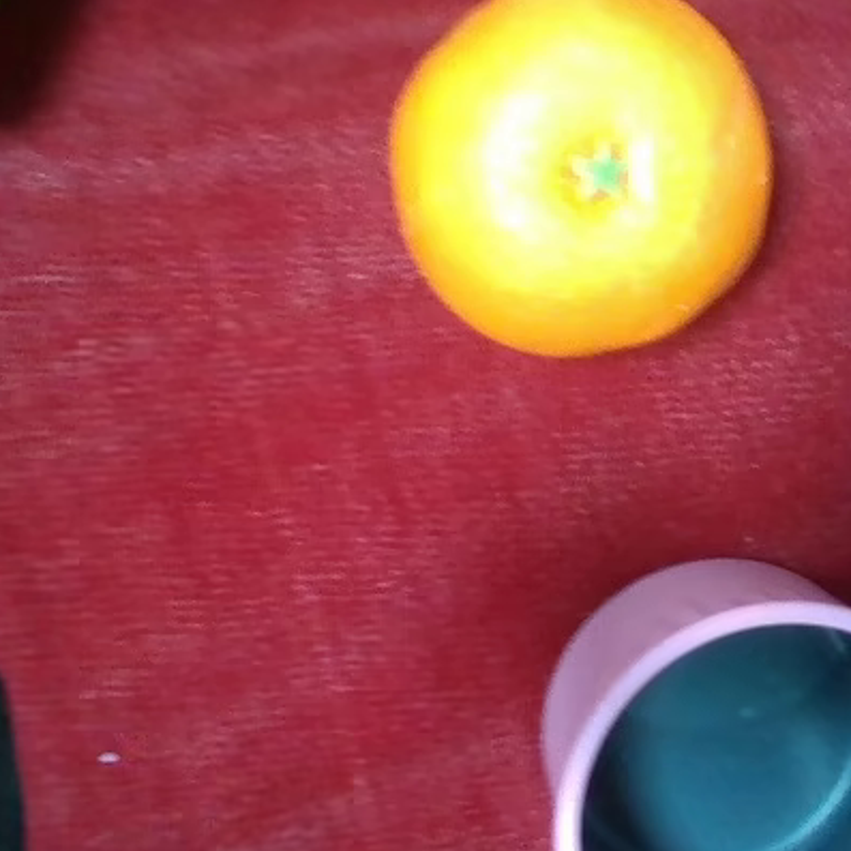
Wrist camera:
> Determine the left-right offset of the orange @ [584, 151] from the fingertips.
1.2cm to the right.
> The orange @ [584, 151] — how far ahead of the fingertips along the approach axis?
Around 13.4cm.
